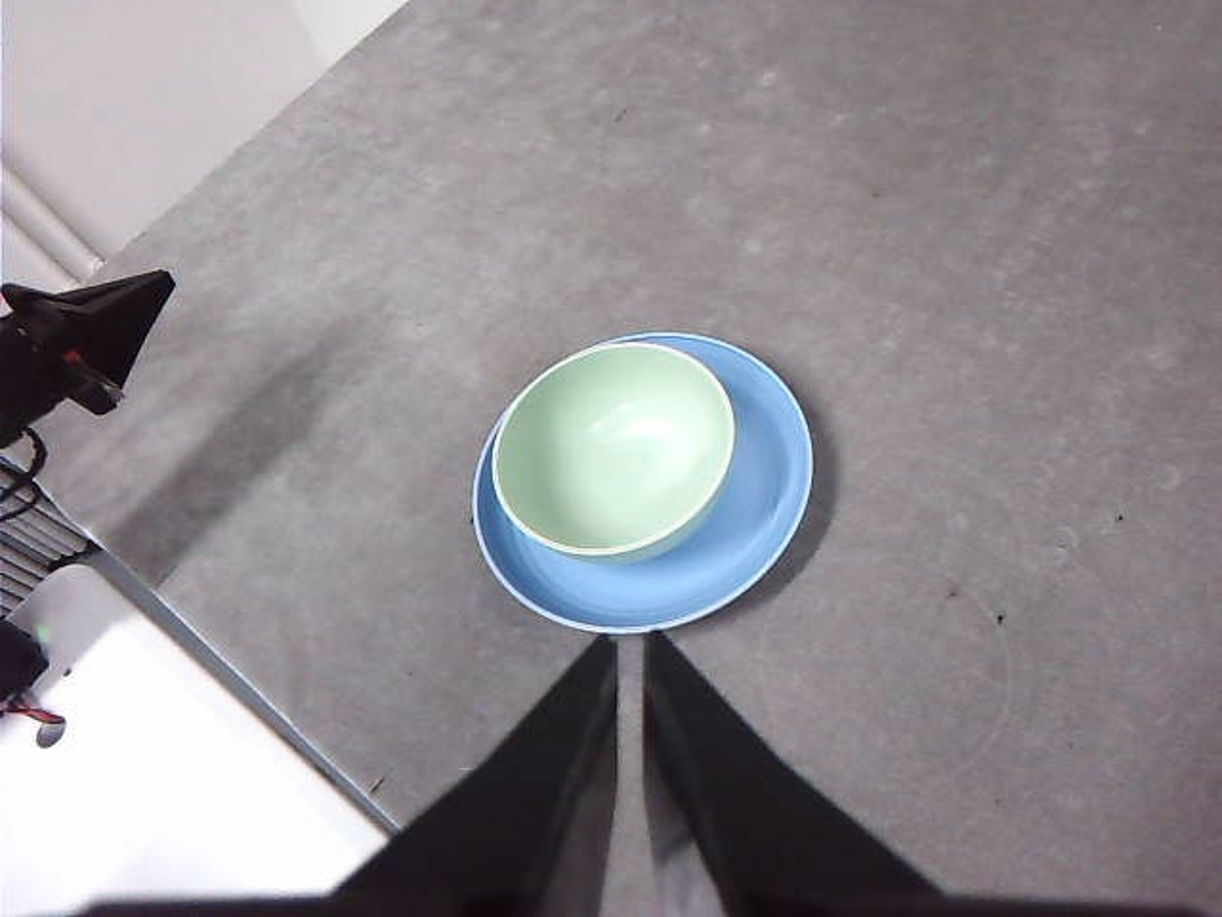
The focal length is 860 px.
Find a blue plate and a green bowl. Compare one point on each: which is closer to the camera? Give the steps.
Blue plate: pixel (669, 591), depth ≈ 46.7 cm
Green bowl: pixel (613, 449), depth ≈ 51.8 cm
Depths: 46.7 < 51.8
Closer: blue plate
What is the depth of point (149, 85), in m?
1.237
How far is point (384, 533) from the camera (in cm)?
54.3
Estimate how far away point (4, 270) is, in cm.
124.3
